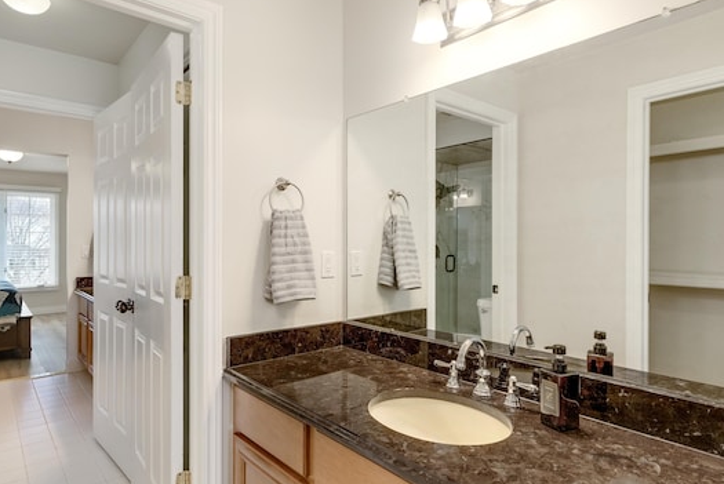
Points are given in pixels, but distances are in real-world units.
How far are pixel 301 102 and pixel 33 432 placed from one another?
9.49 ft

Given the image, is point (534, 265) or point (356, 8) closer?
point (534, 265)

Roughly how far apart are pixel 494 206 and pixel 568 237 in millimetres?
273

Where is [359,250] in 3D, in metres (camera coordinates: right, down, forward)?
(-0.01, 0.03, 1.99)

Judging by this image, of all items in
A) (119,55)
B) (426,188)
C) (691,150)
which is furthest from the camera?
(119,55)

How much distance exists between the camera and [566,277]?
136 centimetres

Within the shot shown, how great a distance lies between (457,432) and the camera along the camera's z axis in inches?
52.9

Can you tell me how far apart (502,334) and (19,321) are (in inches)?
206

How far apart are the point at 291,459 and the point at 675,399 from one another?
100cm

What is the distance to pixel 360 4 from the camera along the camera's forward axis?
1939 mm

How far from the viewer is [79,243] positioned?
4780mm

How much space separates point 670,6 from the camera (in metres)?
1.11

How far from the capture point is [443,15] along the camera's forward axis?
156 centimetres

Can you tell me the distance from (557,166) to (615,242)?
0.92 feet

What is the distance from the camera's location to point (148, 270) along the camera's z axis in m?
1.96

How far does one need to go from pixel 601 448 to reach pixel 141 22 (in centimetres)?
281

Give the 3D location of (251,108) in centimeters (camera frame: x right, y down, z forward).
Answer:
(-42, -51, 174)

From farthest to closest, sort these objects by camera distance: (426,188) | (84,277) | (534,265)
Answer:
(84,277) > (426,188) > (534,265)

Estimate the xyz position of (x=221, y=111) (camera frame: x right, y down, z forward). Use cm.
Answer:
(-51, -48, 166)

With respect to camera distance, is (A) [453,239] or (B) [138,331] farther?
(B) [138,331]

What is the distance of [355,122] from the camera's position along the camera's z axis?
1.98m

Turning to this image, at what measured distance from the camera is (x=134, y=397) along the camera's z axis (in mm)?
2206

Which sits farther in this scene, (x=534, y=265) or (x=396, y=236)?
(x=396, y=236)
